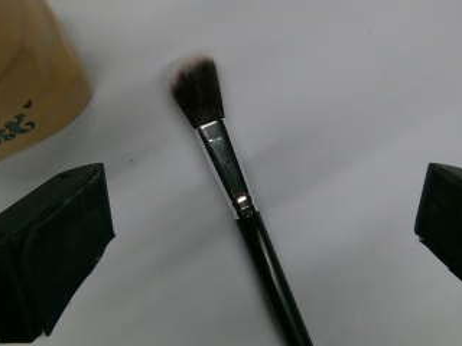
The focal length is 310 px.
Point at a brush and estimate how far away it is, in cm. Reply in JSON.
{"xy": [194, 81], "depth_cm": 14.5}
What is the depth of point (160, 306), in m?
0.144
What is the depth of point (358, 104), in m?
0.158
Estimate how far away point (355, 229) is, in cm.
15.5
